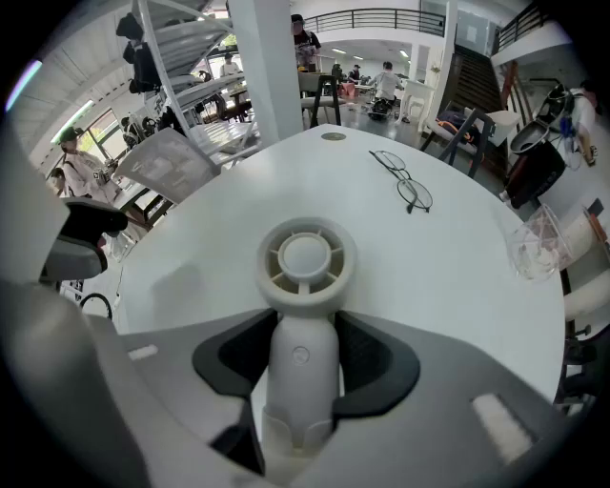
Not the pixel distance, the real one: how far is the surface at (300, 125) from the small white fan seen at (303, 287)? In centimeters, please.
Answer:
114.7
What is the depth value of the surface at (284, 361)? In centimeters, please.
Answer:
6.3
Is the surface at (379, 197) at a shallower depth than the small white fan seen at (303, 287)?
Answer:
nope
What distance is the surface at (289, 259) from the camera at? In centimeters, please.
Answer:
9.3
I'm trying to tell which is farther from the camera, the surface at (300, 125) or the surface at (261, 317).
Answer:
surface at (300, 125)
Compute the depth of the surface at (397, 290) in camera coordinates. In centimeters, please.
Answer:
11.0
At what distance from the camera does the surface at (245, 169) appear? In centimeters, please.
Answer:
24.4
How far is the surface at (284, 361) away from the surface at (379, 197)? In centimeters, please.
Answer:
19.4
